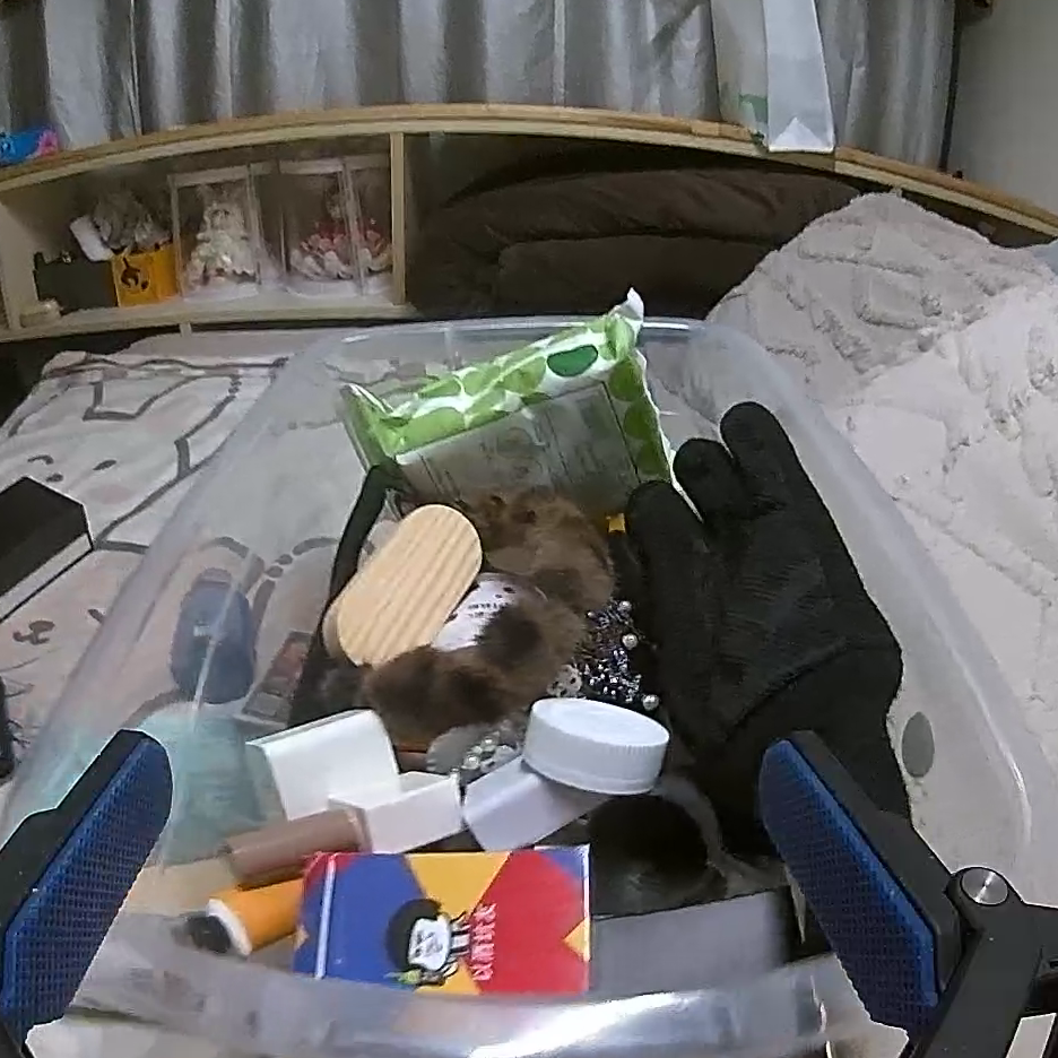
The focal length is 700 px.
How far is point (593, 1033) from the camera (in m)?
0.102
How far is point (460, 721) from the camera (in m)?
0.254
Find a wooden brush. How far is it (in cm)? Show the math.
Location: (401, 597)
Edge pixels: (366, 560), (446, 620)
Size in pixels = sqrt((446 - 366)**2 + (620 - 560)**2) = 100 px
Physical size ~ 4.5 cm
Depth = focal length * physical size / size in pixels = 700 * 4.5 / 100 = 31.5 cm
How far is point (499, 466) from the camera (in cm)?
36.7
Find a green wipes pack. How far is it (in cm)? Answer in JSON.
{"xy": [520, 427], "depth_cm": 35.5}
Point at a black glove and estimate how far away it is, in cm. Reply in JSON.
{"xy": [757, 597], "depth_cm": 23.2}
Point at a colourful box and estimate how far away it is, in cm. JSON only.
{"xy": [447, 913], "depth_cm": 18.0}
